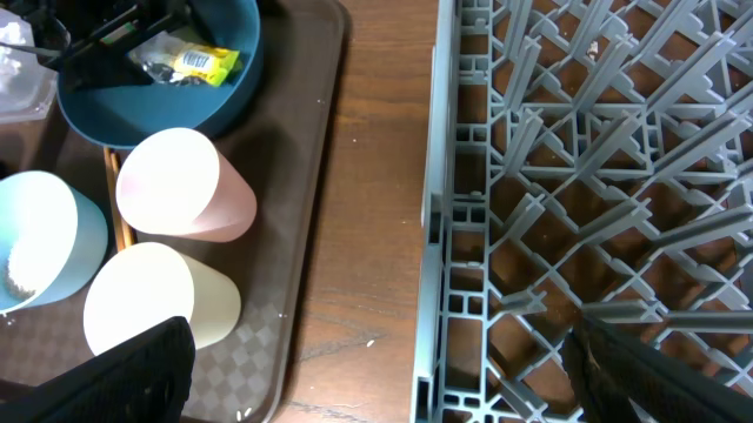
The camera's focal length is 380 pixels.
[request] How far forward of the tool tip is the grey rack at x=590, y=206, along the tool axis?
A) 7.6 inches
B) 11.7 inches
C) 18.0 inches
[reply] A
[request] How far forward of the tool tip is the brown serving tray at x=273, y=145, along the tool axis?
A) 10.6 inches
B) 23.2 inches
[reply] A
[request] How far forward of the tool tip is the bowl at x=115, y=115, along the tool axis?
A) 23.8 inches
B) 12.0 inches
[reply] B
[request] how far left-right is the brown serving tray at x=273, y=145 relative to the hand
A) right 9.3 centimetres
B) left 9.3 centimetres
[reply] B
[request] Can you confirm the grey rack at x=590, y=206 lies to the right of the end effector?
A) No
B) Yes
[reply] B
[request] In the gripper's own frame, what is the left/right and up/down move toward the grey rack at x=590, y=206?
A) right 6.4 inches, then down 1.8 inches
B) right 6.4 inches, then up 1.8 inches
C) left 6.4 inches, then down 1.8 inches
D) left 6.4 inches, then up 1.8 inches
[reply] A
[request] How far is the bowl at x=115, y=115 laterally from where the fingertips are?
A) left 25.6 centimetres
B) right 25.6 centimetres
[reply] A
